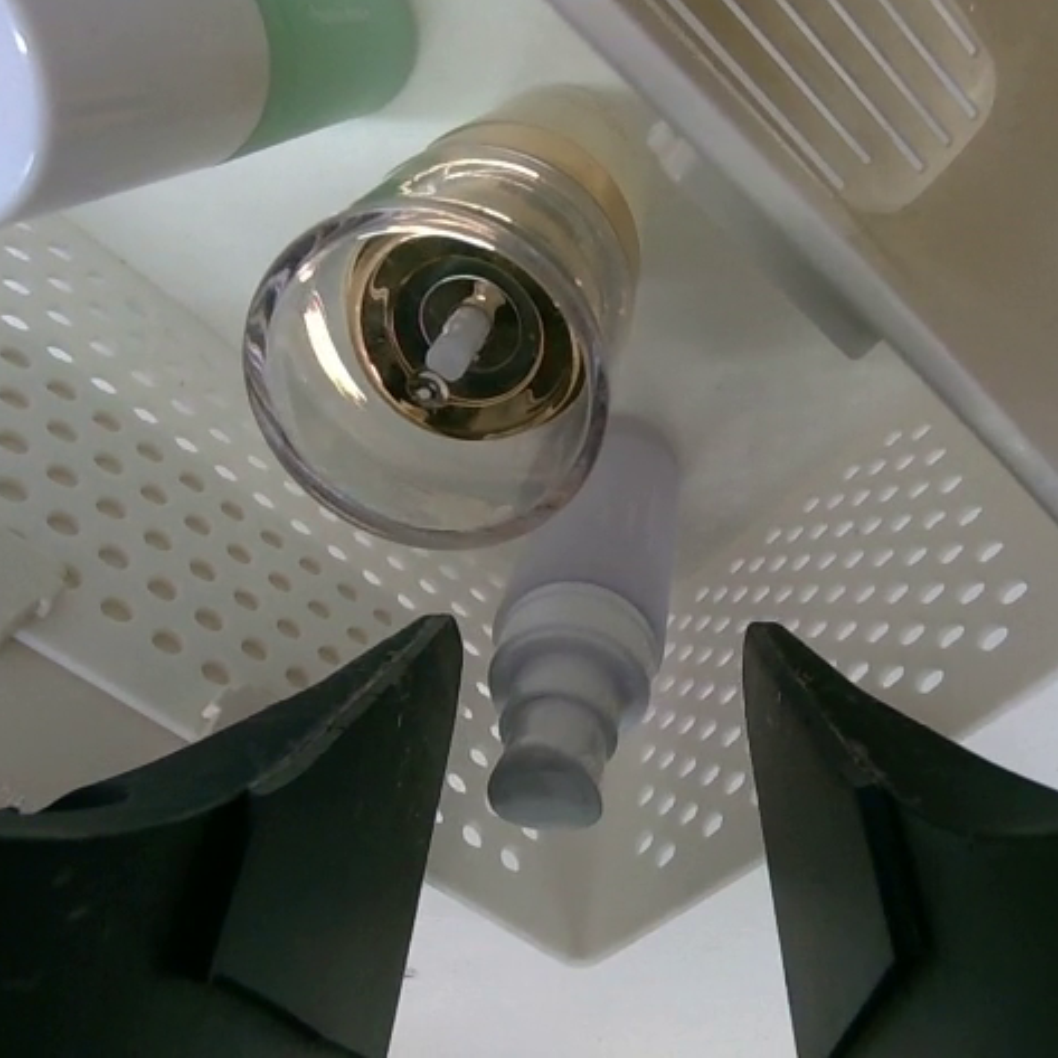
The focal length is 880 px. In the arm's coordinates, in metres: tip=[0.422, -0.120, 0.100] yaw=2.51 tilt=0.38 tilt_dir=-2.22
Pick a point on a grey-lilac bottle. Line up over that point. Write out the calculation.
Grey-lilac bottle: at (598, 589)
Where the gripper would land: (600, 634)
Offset right in the image ≈ 0.000 m
Offset up in the image ≈ 0.009 m
Image right, in the arm's axes = (cos(yaw), sin(yaw)) = (cos(2.51), sin(2.51)) = (-0.807, 0.590)
Image up, in the arm's axes = (-sin(yaw), cos(yaw)) = (-0.590, -0.807)
Move = offset right · image right + offset up · image up = 0.000 · (-0.807, 0.590) + 0.009 · (-0.590, -0.807) = (-0.005, -0.007) m
Goal = tip + move = (0.422, -0.120) + (-0.005, -0.007) = (0.417, -0.127) m
Length of the move = √((-0.005)² + (-0.007)²) = 0.009 m
Lined up to begin with (within 0.02 m)? 0.009 < 0.02, so yes
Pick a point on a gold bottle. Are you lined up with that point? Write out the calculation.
Gold bottle: at (430, 354)
Where the gripper would land: (600, 634)
Offset right in the image ≈ -0.017 m
Offset up in the image ≈ 0.058 m
Image right, in the arm's axes = (cos(yaw), sin(yaw)) = (cos(2.51), sin(2.51)) = (-0.807, 0.590)
Image up, in the arm's axes = (-sin(yaw), cos(yaw)) = (-0.590, -0.807)
Move = offset right · image right + offset up · image up = -0.017 · (-0.807, 0.590) + 0.058 · (-0.590, -0.807) = (-0.021, -0.057) m
Goal = tip + move = (0.422, -0.120) + (-0.021, -0.057) = (0.401, -0.177) m
Length of the move = √((-0.021)² + (-0.057)²) = 0.061 m
Lined up (within 0.02 m)? 0.061 ≥ 0.02, so no
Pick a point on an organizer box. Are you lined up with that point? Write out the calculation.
Organizer box: at (83, 455)
Where the gripper would land: (600, 634)
Offset right in the image ≈ -0.092 m
Offset up in the image ≈ 0.026 m
Image right, in the arm's axes = (cos(yaw), sin(yaw)) = (cos(2.51), sin(2.51)) = (-0.807, 0.590)
Image up, in the arm's axes = (-sin(yaw), cos(yaw)) = (-0.590, -0.807)
Move = offset right · image right + offset up · image up = -0.092 · (-0.807, 0.590) + 0.026 · (-0.590, -0.807) = (0.059, -0.075) m
Goal = tip + move = (0.422, -0.120) + (0.059, -0.075) = (0.481, -0.195) m
Length of the move = √(0.059² + (-0.075)²) = 0.095 m
Lined up (within 0.02 m)? 0.095 ≥ 0.02, so no
